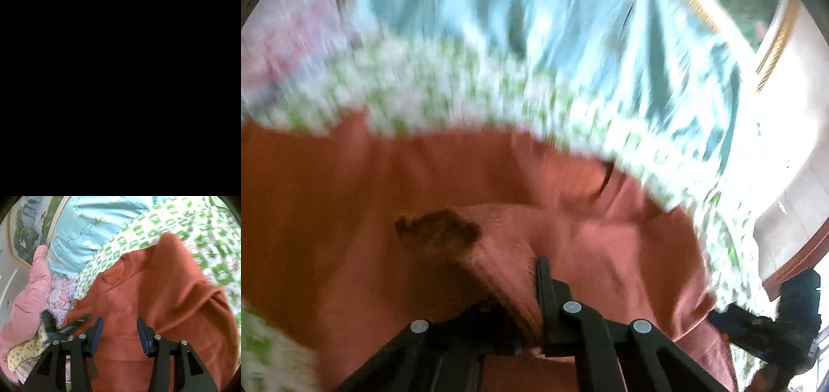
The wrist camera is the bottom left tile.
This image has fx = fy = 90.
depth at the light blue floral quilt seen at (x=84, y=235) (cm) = 36.0
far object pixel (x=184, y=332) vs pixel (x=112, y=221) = pixel (x=112, y=221)
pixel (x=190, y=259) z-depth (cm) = 12.4
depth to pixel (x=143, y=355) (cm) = 13.7
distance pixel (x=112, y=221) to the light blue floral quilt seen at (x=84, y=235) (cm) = 15.4
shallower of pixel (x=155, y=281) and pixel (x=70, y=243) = pixel (x=155, y=281)
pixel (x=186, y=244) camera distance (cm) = 14.8
